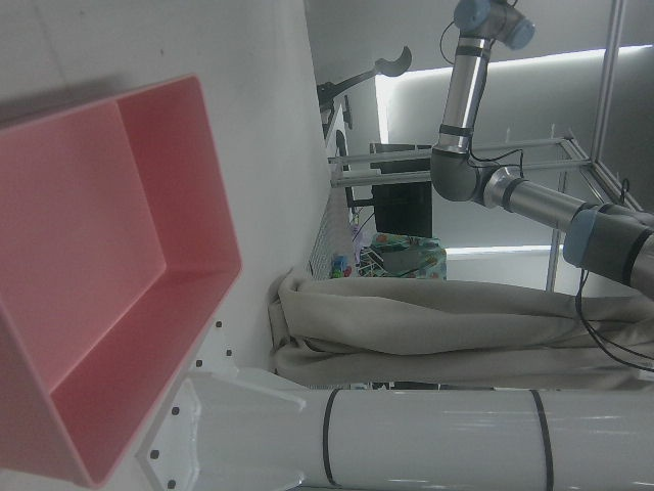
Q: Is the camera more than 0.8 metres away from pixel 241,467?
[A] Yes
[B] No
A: B
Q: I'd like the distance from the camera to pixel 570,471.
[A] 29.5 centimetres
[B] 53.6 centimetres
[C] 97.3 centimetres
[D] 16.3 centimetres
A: B
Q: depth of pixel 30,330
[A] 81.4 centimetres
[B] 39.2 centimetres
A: B
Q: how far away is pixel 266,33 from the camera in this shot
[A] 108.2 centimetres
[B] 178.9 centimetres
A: A
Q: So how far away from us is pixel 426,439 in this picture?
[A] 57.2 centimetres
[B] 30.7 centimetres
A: A
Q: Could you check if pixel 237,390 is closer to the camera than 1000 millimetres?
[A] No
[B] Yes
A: B
